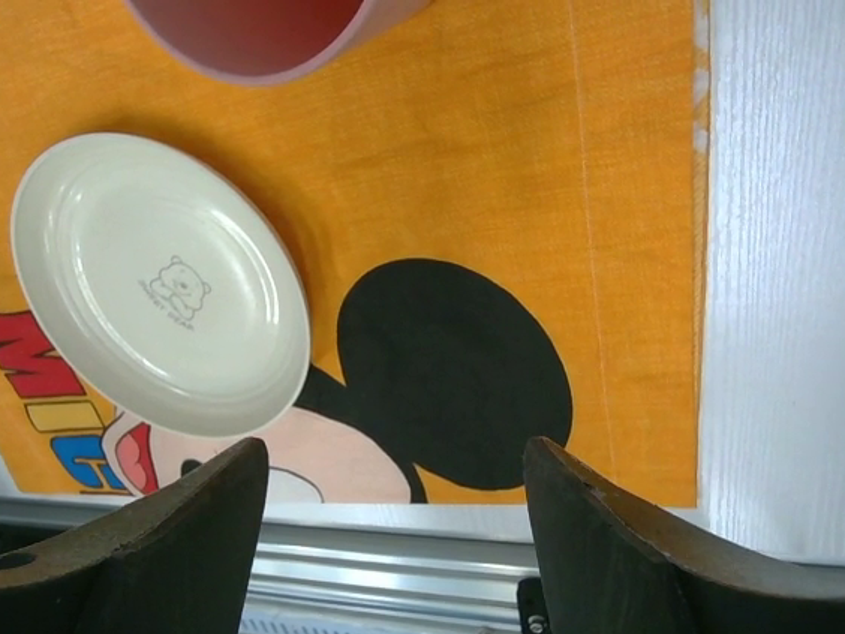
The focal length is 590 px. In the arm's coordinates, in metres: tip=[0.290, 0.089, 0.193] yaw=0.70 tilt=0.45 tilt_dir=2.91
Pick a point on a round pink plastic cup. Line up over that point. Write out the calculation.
Round pink plastic cup: at (237, 41)
Where the gripper would land: (494, 238)
Offset right in the image ≈ -0.071 m
Offset up in the image ≈ 0.088 m
Image right, in the arm's axes = (cos(yaw), sin(yaw)) = (cos(0.70), sin(0.70)) = (0.765, 0.644)
Image up, in the arm's axes = (-sin(yaw), cos(yaw)) = (-0.644, 0.765)
Move = offset right · image right + offset up · image up = -0.071 · (0.765, 0.644) + 0.088 · (-0.644, 0.765) = (-0.111, 0.022) m
Target = tip + move = (0.290, 0.089) + (-0.111, 0.022) = (0.179, 0.111) m
Length of the move = √((-0.111)² + 0.022²) = 0.113 m
Lined up to begin with (within 0.02 m)? 0.113 ≥ 0.02, so no
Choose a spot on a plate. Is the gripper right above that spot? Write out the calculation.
Plate: at (161, 284)
Where the gripper would land: (494, 238)
Offset right in the image ≈ -0.206 m
Offset up in the image ≈ -0.049 m
Image right, in the arm's axes = (cos(yaw), sin(yaw)) = (cos(0.70), sin(0.70)) = (0.765, 0.644)
Image up, in the arm's axes = (-sin(yaw), cos(yaw)) = (-0.644, 0.765)
Move = offset right · image right + offset up · image up = -0.206 · (0.765, 0.644) + (-0.049) · (-0.644, 0.765) = (-0.126, -0.170) m
Target = tip + move = (0.290, 0.089) + (-0.126, -0.170) = (0.164, -0.081) m
Length of the move = √((-0.126)² + (-0.170)²) = 0.212 m
Lined up (within 0.02 m)? 0.212 ≥ 0.02, so no
